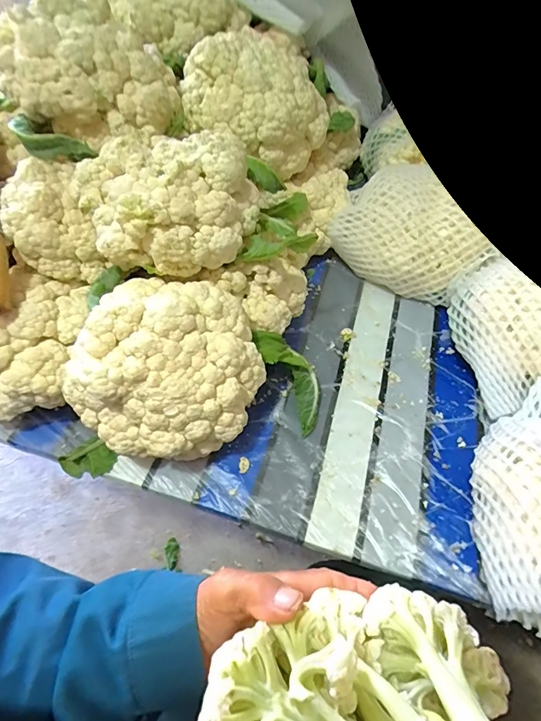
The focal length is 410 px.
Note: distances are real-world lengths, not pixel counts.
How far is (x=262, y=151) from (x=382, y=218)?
17.9 cm

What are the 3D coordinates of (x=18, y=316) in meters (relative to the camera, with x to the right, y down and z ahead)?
(-0.247, -0.043, 0.403)

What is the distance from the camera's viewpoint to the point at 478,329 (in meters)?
0.467

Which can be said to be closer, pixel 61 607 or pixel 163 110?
pixel 61 607

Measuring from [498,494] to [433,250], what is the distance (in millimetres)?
308

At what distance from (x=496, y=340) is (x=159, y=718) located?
1.514 ft

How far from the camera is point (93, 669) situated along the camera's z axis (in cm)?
25.6

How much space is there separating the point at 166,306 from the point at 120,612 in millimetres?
236

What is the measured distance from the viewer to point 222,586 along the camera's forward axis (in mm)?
256

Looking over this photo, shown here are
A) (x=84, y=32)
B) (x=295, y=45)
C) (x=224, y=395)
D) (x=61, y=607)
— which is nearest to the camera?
(x=61, y=607)

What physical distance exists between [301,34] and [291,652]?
31.40 inches

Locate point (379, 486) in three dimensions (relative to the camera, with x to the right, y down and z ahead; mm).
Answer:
(115, 133, 434)

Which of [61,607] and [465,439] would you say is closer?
[61,607]

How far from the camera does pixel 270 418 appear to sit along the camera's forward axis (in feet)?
1.578

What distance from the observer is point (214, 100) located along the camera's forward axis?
0.481m

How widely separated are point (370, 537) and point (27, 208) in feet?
1.556

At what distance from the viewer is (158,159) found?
15.95 inches

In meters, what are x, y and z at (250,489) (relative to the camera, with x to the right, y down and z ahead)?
(-0.021, 0.136, 0.432)

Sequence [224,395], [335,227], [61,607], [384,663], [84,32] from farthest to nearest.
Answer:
[335,227] → [84,32] → [224,395] → [61,607] → [384,663]

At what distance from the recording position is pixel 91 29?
0.436m

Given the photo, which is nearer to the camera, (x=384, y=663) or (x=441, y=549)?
(x=384, y=663)

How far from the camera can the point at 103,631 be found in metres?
0.262

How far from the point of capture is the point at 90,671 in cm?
25.5
